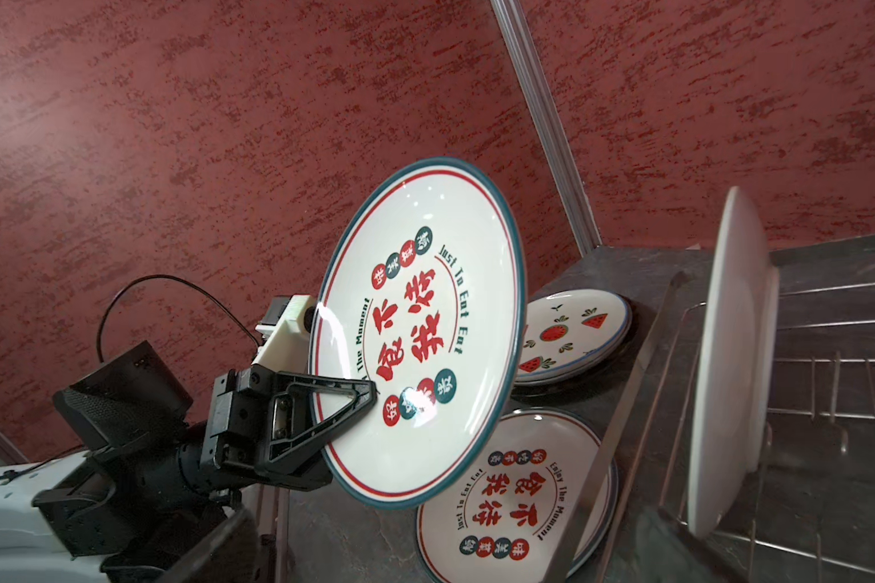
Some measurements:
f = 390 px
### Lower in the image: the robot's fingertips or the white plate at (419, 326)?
the robot's fingertips

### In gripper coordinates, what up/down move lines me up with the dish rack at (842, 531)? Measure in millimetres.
down 133 millimeters

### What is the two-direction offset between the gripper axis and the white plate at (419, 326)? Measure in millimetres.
left 11 millimeters, down 30 millimeters

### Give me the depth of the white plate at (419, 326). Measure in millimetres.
246 millimeters

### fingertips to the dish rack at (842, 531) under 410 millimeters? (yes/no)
yes

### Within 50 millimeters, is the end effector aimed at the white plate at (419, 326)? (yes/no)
yes

